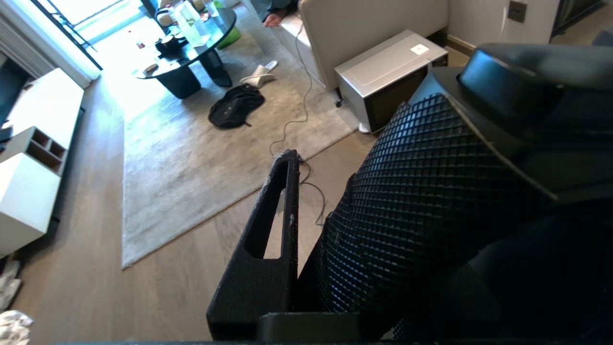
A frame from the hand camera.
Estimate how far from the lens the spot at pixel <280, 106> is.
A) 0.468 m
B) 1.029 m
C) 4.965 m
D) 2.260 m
D)

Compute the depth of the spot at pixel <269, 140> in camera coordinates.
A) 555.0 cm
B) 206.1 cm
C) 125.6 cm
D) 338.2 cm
B)

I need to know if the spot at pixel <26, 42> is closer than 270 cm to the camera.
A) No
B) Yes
A)

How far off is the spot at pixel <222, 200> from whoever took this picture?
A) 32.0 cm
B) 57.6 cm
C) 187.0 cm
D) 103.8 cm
C)

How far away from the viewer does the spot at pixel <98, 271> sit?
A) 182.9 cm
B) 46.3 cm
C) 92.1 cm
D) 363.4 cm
A)

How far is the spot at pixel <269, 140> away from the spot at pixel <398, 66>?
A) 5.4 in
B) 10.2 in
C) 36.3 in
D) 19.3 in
C)

